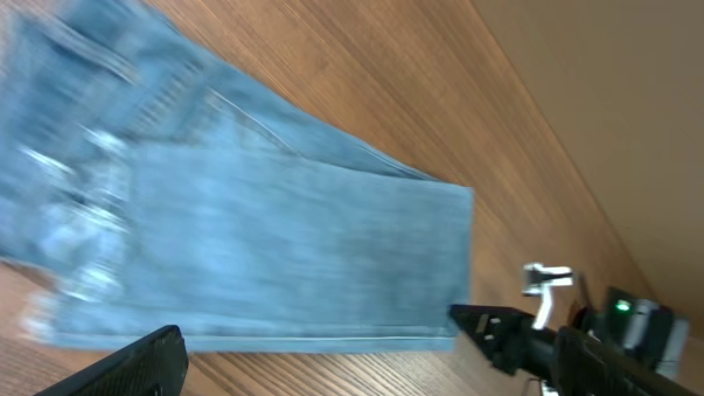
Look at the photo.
**What lateral offset separates the denim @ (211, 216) from the gripper's fingertips in centimetres? Format: JSON Count right as positive.**
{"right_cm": -14.9}

**What is the distance between the camera and the denim in centimetres? Format: JSON**
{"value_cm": 35.3}

